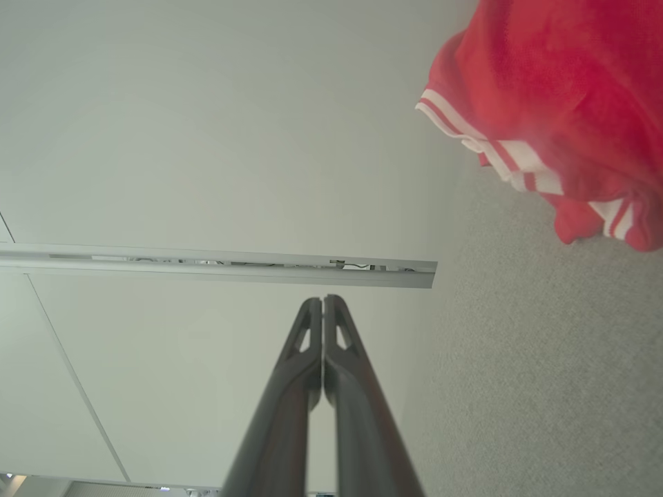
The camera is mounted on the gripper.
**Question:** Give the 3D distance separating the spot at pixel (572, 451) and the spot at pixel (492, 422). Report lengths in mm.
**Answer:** 91

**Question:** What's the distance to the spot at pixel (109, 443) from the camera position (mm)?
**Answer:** 1005

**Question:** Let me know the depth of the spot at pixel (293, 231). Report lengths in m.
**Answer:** 0.616

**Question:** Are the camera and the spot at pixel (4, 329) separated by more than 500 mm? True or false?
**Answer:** true

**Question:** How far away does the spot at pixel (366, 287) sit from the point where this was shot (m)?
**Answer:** 0.679

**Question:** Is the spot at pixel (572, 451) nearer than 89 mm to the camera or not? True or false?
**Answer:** false

